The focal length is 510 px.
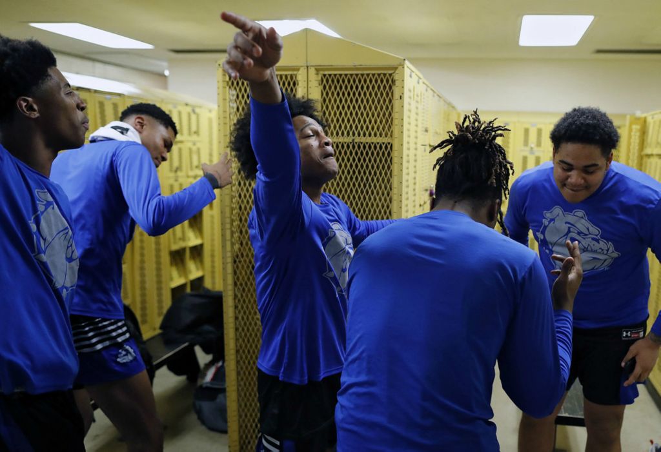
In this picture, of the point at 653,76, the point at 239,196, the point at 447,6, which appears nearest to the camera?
the point at 239,196

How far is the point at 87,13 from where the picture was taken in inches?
188

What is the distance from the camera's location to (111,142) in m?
2.05

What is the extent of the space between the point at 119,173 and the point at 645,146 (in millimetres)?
3775

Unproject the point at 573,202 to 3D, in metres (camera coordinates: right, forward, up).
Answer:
(0.95, 1.99, 0.09)

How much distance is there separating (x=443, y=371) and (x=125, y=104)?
3313mm

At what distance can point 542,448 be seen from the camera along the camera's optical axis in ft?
7.15

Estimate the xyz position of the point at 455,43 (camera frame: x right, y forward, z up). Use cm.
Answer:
(140, 570, 205)

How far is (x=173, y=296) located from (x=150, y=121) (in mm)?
2319

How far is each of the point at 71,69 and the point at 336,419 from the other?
26.1ft

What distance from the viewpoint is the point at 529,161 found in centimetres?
543

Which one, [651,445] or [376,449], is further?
[651,445]

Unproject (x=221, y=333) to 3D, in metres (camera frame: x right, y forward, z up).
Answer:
(-0.74, 3.46, -0.73)

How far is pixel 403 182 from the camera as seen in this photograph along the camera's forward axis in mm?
2328

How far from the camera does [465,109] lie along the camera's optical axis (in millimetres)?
6684

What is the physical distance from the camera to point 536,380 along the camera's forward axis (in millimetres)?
1070

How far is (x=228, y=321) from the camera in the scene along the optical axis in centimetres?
248

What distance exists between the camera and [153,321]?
3908mm

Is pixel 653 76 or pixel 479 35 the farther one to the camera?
pixel 653 76

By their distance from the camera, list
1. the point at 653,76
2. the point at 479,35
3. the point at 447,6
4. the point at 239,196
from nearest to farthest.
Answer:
the point at 239,196
the point at 447,6
the point at 479,35
the point at 653,76

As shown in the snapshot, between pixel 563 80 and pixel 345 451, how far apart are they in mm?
6604

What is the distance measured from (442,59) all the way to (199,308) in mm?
4861
